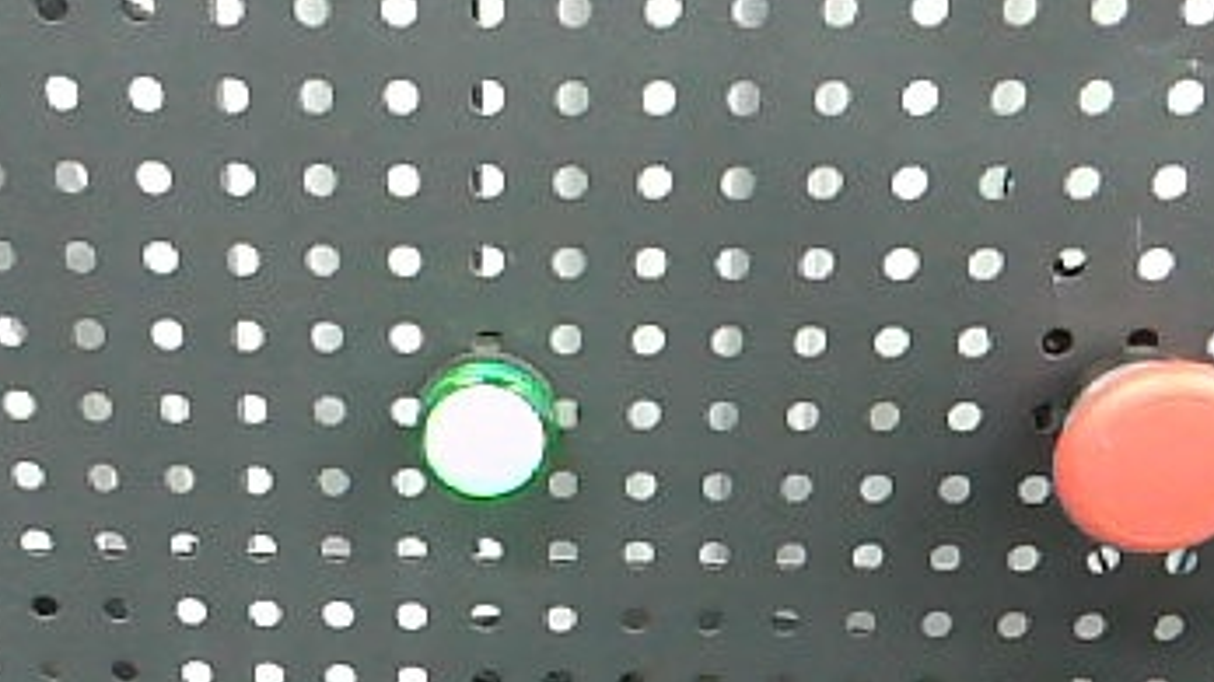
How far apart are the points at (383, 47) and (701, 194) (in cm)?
6.5
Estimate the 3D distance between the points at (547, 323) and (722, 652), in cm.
8.2
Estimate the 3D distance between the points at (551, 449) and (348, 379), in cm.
4.3
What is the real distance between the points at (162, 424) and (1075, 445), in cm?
17.8
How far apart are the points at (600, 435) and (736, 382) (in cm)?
2.9
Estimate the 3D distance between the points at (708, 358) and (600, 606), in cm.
5.9
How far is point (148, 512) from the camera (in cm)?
35.8
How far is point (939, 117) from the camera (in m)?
0.317
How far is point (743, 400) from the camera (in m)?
0.340
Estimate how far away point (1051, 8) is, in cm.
30.8
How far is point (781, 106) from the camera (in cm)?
31.7
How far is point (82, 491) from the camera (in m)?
0.357
